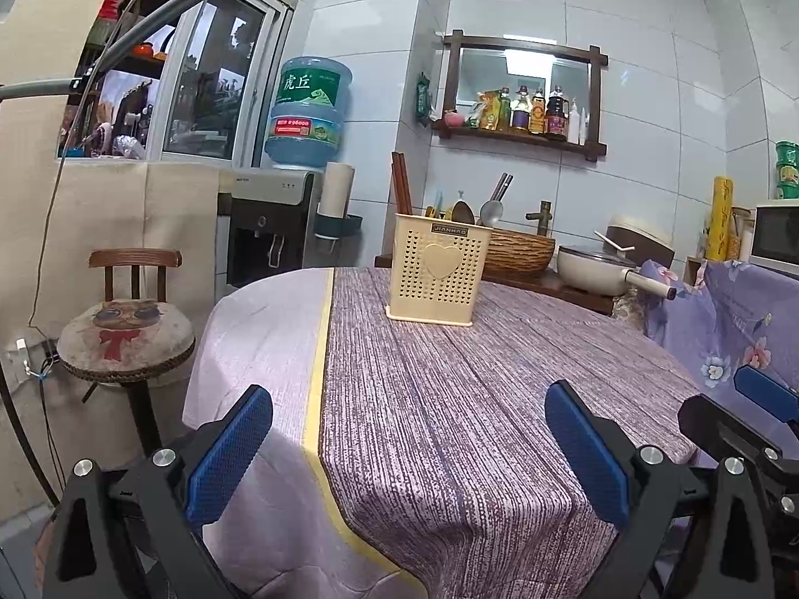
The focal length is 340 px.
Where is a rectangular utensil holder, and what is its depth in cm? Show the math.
Pixel: (436, 255)
Edge pixels: (392, 266), (481, 276)
Apparent size = √((481 - 392)² + (276 - 266)²) = 90 px
Real size ≈ 13.1 cm
Depth = focal length × real size / apparent size = 340 × 13.1 / 90 = 49.5 cm
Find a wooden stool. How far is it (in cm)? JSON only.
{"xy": [126, 342], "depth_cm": 44.0}
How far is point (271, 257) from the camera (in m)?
1.02
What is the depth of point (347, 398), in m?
0.27
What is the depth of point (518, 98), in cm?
122.9
